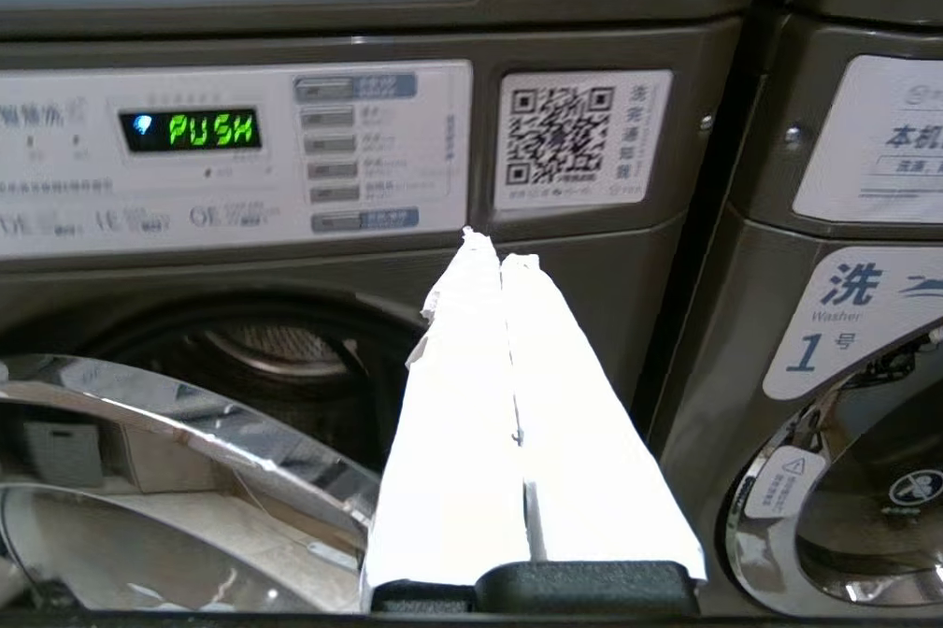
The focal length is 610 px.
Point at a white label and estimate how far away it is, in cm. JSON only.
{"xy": [580, 117], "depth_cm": 34.2}
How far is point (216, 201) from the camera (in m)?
0.33
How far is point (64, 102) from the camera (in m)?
0.29
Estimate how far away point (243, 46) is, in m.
0.29
